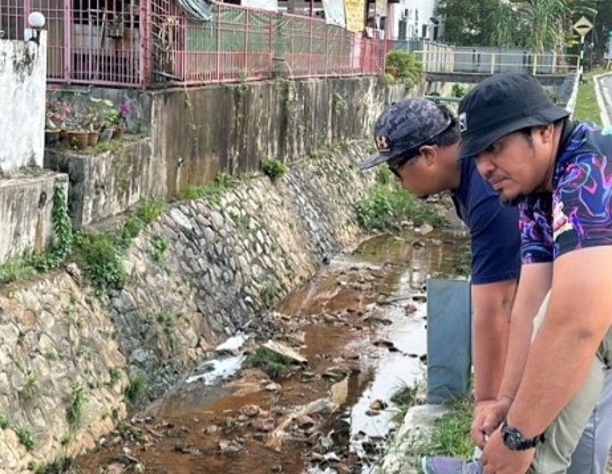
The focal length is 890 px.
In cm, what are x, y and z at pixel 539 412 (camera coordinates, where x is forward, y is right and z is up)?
(230, 62, -46)

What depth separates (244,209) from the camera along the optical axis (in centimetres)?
1122

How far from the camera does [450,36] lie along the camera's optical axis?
43.7 m

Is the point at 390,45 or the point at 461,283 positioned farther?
the point at 390,45

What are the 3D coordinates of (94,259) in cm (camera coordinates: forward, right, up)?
(763, -177, -19)

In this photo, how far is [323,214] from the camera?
13724mm

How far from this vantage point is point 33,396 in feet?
20.1

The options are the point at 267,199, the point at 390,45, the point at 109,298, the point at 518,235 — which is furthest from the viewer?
the point at 390,45

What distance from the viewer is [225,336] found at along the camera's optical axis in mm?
9093

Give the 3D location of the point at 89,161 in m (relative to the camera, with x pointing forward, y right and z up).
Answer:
(7.91, -1.88, 0.66)

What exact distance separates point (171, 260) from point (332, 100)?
8078mm

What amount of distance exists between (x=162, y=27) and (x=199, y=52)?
894 millimetres

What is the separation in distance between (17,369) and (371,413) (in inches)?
110

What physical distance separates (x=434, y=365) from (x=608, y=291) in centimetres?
302

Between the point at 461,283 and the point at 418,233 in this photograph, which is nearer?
the point at 461,283

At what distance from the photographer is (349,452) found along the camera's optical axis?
6497mm

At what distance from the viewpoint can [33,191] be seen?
7022mm

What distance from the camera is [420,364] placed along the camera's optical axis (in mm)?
8525

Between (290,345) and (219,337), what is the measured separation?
71 cm

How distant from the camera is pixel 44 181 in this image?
23.6ft

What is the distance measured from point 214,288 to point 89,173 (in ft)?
6.81

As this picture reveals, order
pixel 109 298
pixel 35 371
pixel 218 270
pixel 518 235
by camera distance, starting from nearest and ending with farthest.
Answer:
pixel 518 235
pixel 35 371
pixel 109 298
pixel 218 270
